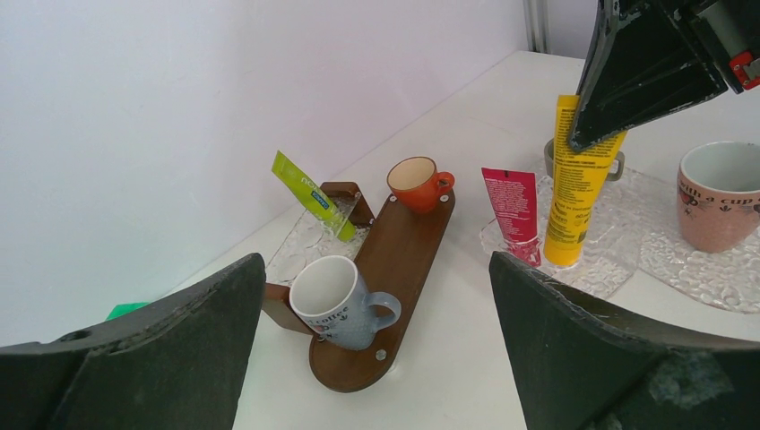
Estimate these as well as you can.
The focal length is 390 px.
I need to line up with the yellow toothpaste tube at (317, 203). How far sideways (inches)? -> left: 3.1
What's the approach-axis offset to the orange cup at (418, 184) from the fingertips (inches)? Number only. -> 10.4
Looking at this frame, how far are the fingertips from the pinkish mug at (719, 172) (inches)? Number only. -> 14.3
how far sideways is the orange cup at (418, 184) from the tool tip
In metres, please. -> right: 0.048
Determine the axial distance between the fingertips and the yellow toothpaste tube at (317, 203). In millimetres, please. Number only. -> 244
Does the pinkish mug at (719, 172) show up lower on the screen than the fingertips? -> no
